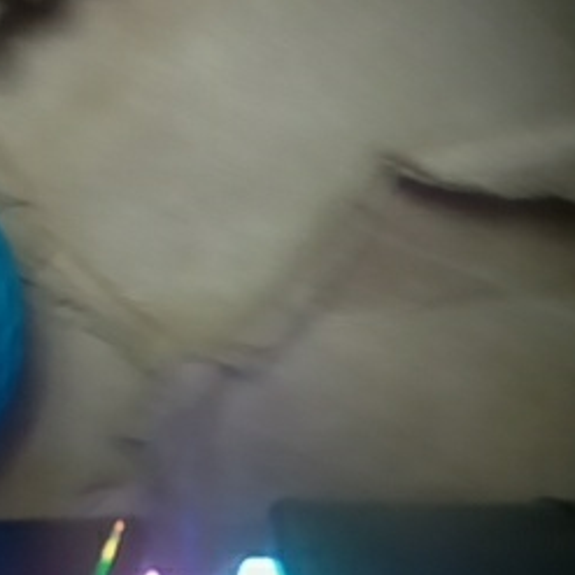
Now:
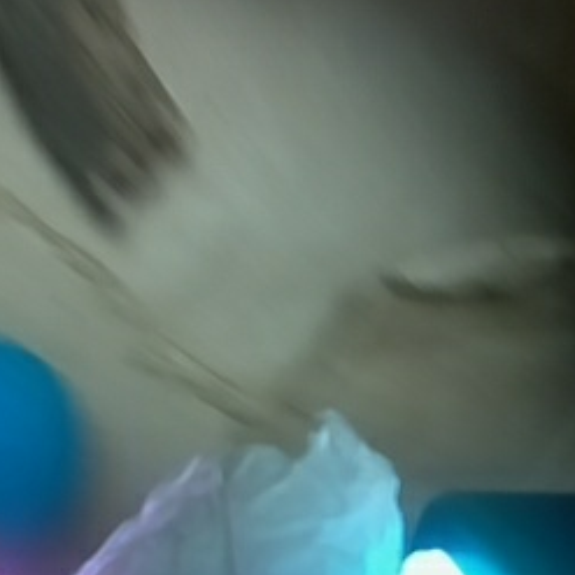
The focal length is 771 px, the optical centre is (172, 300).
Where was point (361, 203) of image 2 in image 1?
[375, 63]
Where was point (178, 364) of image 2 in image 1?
[63, 275]
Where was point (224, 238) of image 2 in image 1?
[156, 92]
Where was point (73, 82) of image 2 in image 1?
out of view
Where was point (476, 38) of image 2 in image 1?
out of view
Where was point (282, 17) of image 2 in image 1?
out of view
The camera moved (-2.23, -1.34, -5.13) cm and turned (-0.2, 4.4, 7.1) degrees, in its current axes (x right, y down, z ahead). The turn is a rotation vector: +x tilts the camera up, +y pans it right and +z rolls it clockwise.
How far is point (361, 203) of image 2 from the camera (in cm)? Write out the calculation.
Match in image 1: (375, 63)
Lens distortion: small
Corrected for the turn = (375, 63) rotated by (0.2, -4.4, -7.1) degrees = (283, 44)
Parallax in y = 44 - 203 = -159 px
Pixels from centre = 44 - 300 = -256 px
Depth = (focal length * move down - pixels from centre * move ahead) / parallax = (771 * (-1.34) - (-256) * (-5.13)) / (-159) = (-1033.14 - 1313.28) / (-159) = -2346.42 / (-159) = 14.8 cm
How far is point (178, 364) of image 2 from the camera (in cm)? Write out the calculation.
Match in image 1: (63, 275)
Lens distortion: small
Corrected for the turn = (63, 275) rotated by (0.2, -4.4, -7.1) degrees = (-1, 289)
Parallax in x = -1 - 178 = -179 px
Pixels from centre = -1 - 172 = -173 px
Depth = (focal length * move right - pixels from centre * move ahead) / parallax = (771 * (-2.23) - (-173) * (-5.13)) / (-179) = (-1719.33 - 887.49) / (-179) = -2606.82 / (-179) = 14.6 cm
